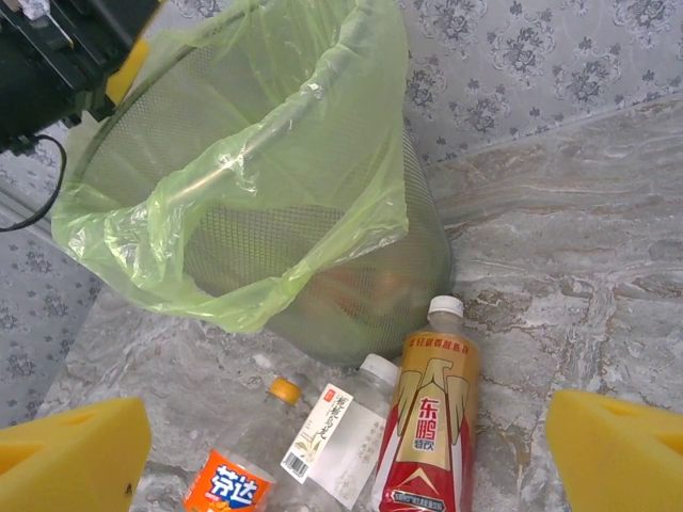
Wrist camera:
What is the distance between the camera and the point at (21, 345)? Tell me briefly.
Approximately 71.3 centimeters.
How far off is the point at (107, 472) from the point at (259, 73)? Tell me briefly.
Somewhere around 39.6 centimeters.
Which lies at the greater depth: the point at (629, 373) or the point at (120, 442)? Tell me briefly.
I'd go with the point at (629, 373).
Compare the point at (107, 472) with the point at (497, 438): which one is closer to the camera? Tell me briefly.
It's the point at (107, 472).
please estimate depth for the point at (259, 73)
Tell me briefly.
It's roughly 40.6 centimeters from the lens.
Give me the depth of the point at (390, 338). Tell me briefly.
39.6 centimeters, roughly.
